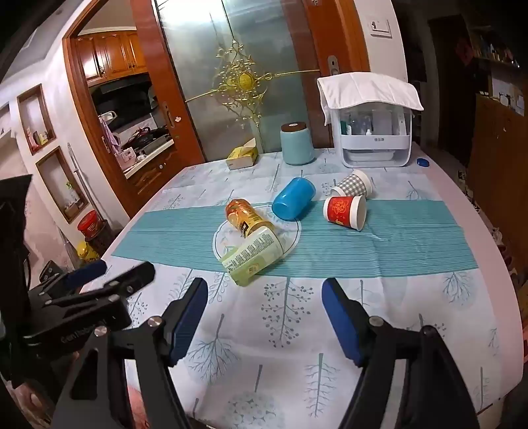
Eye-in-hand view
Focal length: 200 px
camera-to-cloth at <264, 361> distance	23.9 cm.
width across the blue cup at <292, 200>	6.4 cm.
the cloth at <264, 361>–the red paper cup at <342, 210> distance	29.5 cm.
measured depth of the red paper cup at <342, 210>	36.8 cm.
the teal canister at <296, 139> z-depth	60.0 cm.
